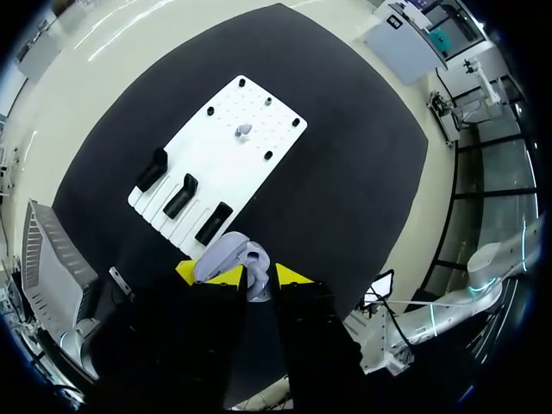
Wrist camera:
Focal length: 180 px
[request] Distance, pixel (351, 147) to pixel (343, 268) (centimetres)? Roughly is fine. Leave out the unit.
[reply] 24
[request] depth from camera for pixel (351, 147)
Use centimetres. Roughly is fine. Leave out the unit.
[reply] 32
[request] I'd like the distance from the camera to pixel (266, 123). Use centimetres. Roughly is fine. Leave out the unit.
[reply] 28
